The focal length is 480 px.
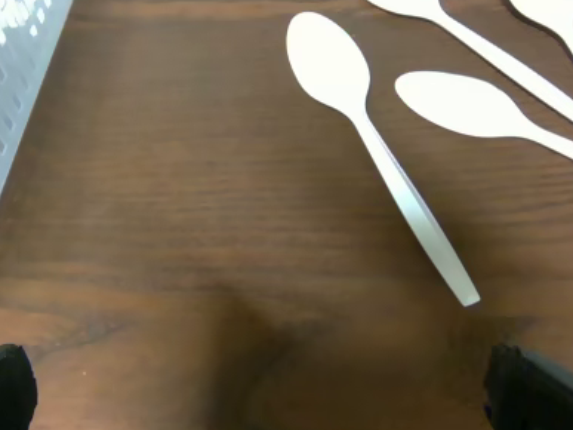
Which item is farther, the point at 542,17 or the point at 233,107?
the point at 542,17

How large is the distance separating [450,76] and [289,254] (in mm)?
132

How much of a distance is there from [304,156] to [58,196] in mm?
119

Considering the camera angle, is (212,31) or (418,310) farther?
(212,31)

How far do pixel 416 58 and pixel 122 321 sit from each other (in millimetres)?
200

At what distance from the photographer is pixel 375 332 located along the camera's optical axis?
190 mm

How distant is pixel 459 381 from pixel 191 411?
0.10 meters

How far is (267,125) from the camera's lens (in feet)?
0.79

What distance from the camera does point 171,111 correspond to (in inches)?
9.69

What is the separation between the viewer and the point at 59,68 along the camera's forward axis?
263 mm

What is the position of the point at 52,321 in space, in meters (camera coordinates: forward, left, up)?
(0.192, 0.097, -0.044)

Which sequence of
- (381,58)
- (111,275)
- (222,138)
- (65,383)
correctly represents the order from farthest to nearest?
(381,58)
(222,138)
(111,275)
(65,383)

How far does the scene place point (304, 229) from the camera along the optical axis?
212 millimetres

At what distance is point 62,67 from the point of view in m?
0.26

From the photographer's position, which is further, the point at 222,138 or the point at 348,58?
the point at 348,58

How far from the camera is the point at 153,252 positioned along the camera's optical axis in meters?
0.21

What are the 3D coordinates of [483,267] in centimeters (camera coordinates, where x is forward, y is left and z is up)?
(20.3, -8.0, -2.1)

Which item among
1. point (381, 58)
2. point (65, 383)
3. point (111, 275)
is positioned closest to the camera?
point (65, 383)

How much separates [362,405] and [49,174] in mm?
176

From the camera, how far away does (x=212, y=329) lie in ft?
0.62

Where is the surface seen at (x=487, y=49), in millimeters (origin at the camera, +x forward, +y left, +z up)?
(265, -108, 89)

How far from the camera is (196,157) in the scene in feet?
0.76

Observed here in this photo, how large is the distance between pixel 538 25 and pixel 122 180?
24.2cm
